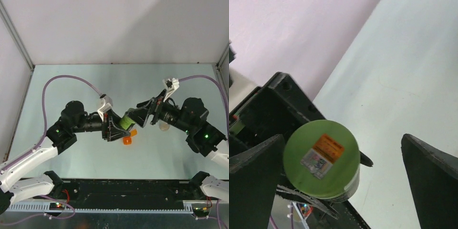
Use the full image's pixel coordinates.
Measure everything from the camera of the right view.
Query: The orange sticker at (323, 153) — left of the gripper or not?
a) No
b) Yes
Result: b
